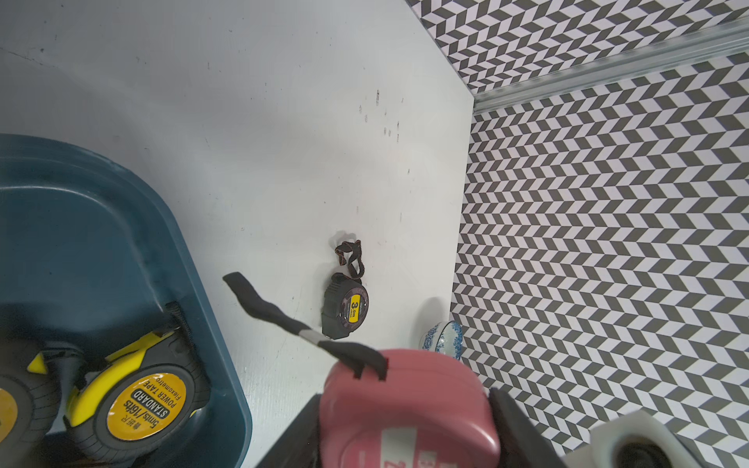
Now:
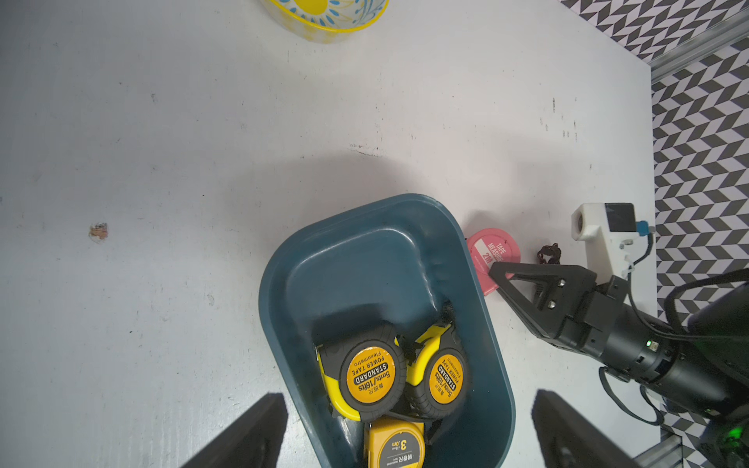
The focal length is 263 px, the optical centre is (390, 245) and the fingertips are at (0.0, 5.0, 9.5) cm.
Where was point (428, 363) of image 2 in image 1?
[110, 391]
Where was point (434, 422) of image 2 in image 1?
[136, 461]
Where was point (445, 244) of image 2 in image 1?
[159, 228]
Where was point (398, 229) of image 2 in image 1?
[83, 193]
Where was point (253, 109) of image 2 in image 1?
out of view
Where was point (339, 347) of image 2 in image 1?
out of view
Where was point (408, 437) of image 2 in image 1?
out of view
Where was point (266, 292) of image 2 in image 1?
out of view
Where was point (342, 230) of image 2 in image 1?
out of view
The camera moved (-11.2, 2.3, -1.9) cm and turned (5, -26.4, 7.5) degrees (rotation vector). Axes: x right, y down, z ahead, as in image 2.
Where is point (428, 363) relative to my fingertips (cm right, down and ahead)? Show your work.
Match in image 1: (110, 391)
Lens distortion: small
Corrected for the turn = (110, 391) rotated by (-5, 26.4, -7.5) degrees = (301, 399)
Parallax in x = 301 − 428 = -127 px
Pixels from centre = 301 − 390 = -89 px
Depth = (focal length × move right − pixels from centre × move ahead) ÷ parallax = (263 × (-11.2) − (-89) × (-1.9)) ÷ (-127) = (-2945.6 − 169.1) ÷ (-127) = -3114.7 ÷ (-127) = 24.5 cm
Right of the camera ≈ 3.5 cm
Down from the camera ≈ 10.3 cm
From the fingertips = (right, down, depth) − fingertips = (3.5, 10.3, 24.5) − (0.0, 5.0, 9.5) = (3.5, 5.3, 15.0) cm
Would closing now pinch that exact spot? no
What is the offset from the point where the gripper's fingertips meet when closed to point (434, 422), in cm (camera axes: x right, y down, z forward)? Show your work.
Match in image 1: (136, 461)
Lens distortion: small
Corrected for the turn = (136, 461) rotated by (-5, 26.4, -7.5) degrees = (321, 462)
Parallax in x = 321 − 434 = -113 px
Pixels from centre = 321 − 390 = -69 px
Depth = (focal length × move right − pixels from centre × move ahead) ÷ parallax = (263 × (-11.2) − (-69) × (-1.9)) ÷ (-113) = (-2945.6 − 131.1) ÷ (-113) = -3076.7 ÷ (-113) = 27.2 cm
Right of the camera ≈ 4.5 cm
Down from the camera ≈ 17.1 cm
From the fingertips = (right, down, depth) − fingertips = (4.5, 17.1, 27.2) − (0.0, 5.0, 9.5) = (4.5, 12.1, 17.7) cm
Would closing now pinch that exact spot? no
